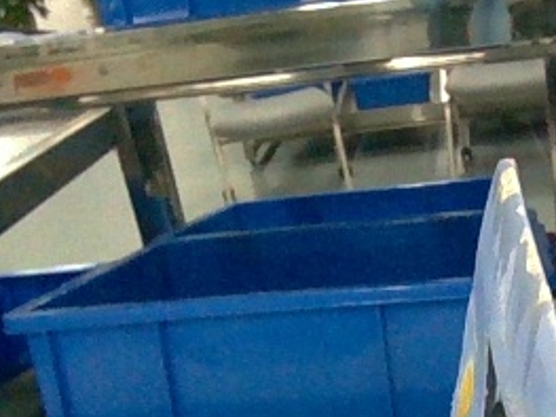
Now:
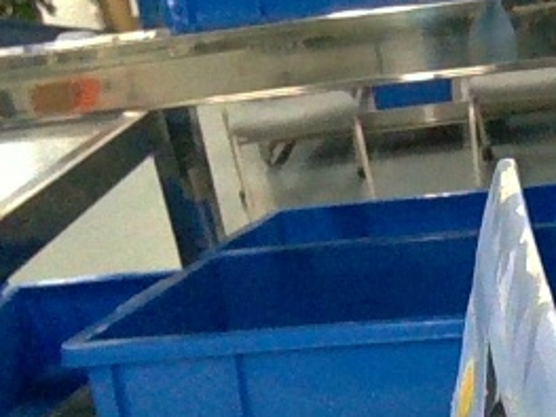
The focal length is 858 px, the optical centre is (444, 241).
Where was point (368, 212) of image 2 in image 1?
[320, 203]
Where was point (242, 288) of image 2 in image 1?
[189, 272]
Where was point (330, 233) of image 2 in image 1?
[284, 224]
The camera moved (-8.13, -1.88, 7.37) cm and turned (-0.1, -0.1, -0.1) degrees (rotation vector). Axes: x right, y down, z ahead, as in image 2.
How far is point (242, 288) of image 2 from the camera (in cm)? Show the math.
Same point in image 1: (189, 272)
Lens distortion: small
Corrected for the turn = (189, 272) rotated by (0.1, 0.1, 0.1) degrees = (191, 270)
Shift in x = 191 − 242 = -51 px
Pixels from centre = 191 − 444 = -253 px
Depth = (focal length × move right − pixels from centre × move ahead) / shift = (858 × (-8.13) − (-253) × 7.37) / (-51) = (-6975.54 − (-1864.61)) / (-51) = -5110.93 / (-51) = 100.2 cm
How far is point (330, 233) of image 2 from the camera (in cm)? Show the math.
Same point in image 1: (284, 224)
Lens distortion: small
Corrected for the turn = (284, 224) rotated by (0.1, 0.1, 0.1) degrees = (286, 222)
Shift in x = 286 − 330 = -44 px
Pixels from centre = 286 − 444 = -158 px
Depth = (focal length × move right − pixels from centre × move ahead) / shift = (858 × (-8.13) − (-158) × 7.37) / (-44) = (-6975.54 − (-1164.46)) / (-44) = -5811.08 / (-44) = 132.1 cm
